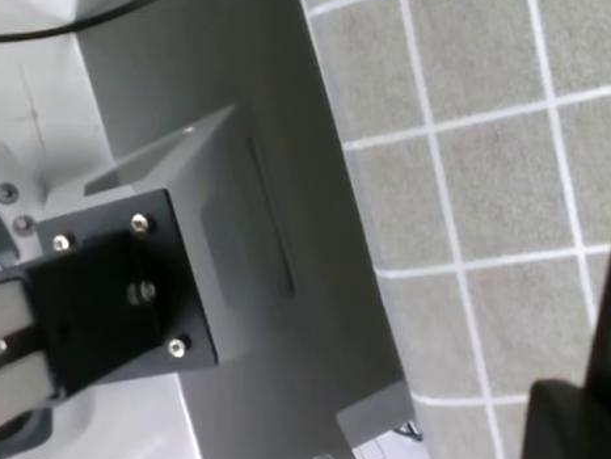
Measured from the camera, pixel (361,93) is 290 millimetres away.
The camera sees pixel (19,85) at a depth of 470 millimetres.
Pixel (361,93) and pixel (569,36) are 72 millimetres apart.
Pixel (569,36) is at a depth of 259 millimetres.
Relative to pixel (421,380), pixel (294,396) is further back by 237 millimetres.
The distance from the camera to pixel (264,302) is 457 millimetres.
